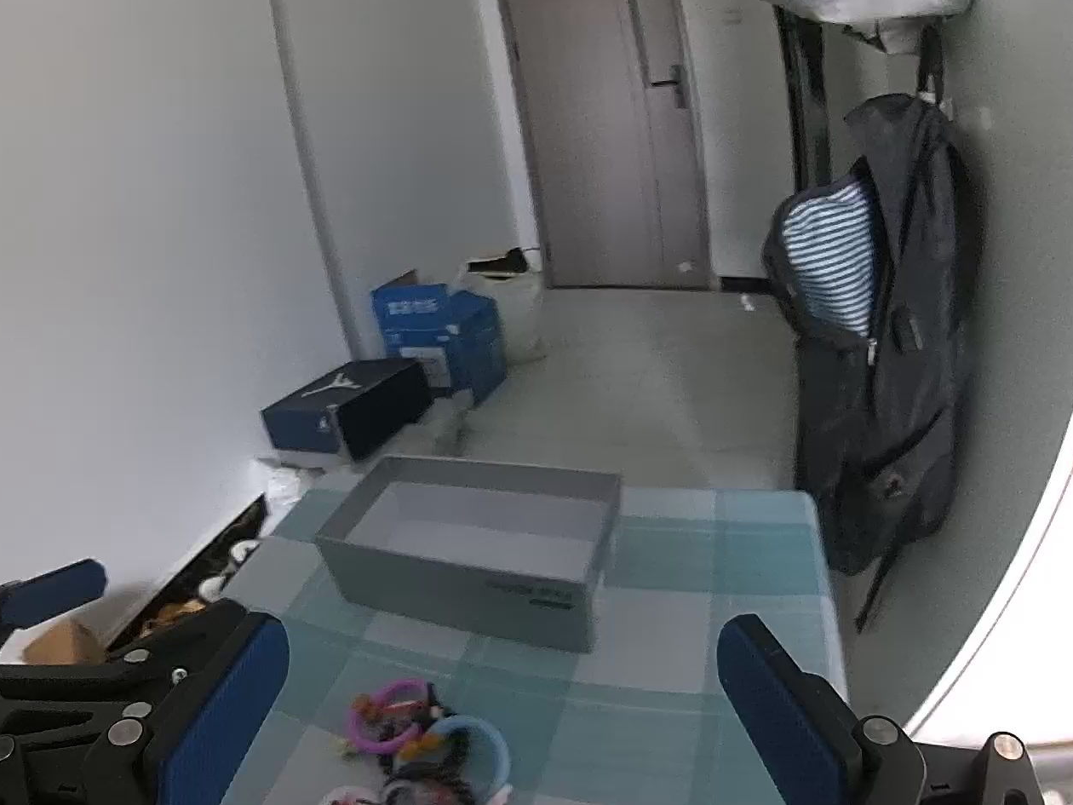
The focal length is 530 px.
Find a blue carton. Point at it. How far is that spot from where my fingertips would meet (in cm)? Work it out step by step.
Where the fingertips would meet: pixel (510, 610), depth ≈ 12.9 cm
Blue carton: pixel (451, 334), depth ≈ 142.0 cm
Forward = object depth − fingertip depth = 142.0 − 12.9 = 129.1 cm
Right of the fingertips ≈ -15.2 cm
Down from the fingertips ≈ -39.9 cm
Straight-line distance = √(forward² + right² + down²) = √(129.1² + (-15.2)² + (-39.9)²) = 136.0 cm
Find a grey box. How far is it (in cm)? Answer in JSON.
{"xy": [494, 549], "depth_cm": 37.6}
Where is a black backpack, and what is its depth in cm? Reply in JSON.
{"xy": [868, 265], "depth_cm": 36.4}
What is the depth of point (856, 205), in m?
0.34
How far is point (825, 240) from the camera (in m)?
0.35
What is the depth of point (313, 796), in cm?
23.2
